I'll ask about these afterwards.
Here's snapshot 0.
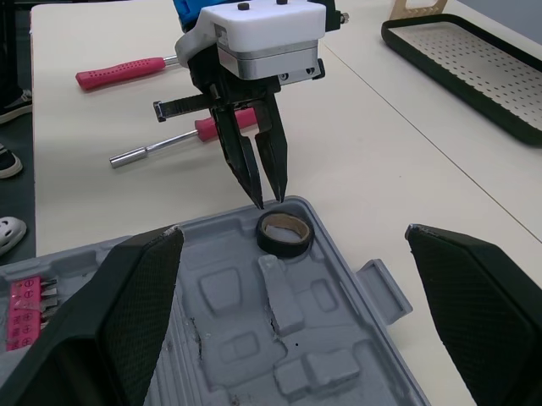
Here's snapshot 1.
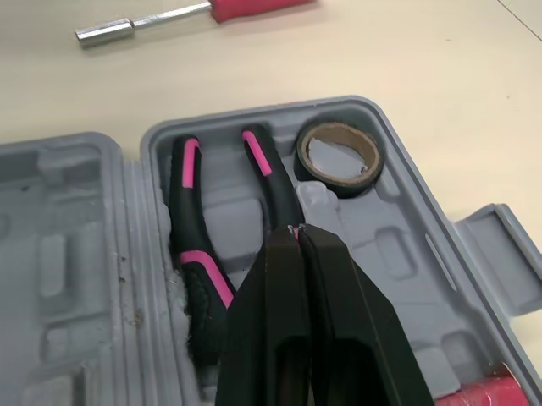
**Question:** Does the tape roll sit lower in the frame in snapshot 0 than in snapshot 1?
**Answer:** Yes.

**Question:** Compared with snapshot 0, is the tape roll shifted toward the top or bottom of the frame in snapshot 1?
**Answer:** Top.

